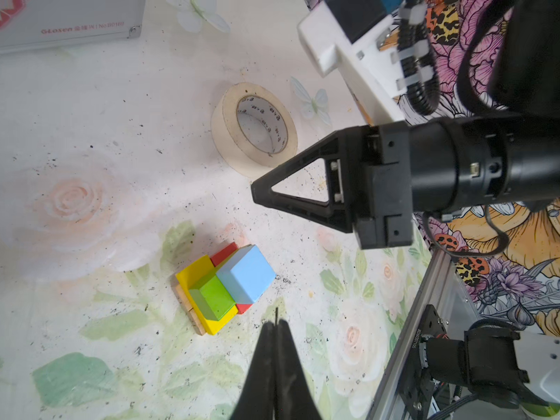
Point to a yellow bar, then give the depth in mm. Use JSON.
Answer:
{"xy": [195, 270], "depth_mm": 215}

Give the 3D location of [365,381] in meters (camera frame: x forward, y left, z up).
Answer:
(0.346, -0.122, -0.229)

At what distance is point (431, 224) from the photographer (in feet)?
2.179

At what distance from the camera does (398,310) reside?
1.450ft

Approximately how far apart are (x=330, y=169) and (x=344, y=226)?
1.53 inches

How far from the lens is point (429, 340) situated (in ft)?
1.401

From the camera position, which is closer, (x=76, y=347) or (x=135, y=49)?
(x=76, y=347)

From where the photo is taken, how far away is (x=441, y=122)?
14.9 centimetres

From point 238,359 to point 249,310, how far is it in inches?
1.73

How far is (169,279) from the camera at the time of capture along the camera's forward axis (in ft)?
0.742

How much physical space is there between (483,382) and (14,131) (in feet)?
1.923

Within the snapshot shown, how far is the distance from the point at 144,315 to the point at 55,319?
0.194 ft

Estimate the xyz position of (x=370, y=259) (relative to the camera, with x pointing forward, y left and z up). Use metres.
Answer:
(0.431, -0.162, -0.082)

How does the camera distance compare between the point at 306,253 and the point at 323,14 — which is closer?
the point at 323,14

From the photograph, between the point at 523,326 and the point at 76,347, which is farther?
the point at 523,326

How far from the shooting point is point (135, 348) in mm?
198

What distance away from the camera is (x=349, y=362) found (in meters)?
0.336

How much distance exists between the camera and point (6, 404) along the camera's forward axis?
0.152 meters

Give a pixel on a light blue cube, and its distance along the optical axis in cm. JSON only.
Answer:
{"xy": [246, 272], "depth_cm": 17.8}

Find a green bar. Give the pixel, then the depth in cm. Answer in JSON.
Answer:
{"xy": [212, 296], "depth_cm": 18.8}

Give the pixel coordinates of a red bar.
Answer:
[223,253]

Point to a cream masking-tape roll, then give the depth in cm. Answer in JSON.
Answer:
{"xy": [254, 128], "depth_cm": 34.4}
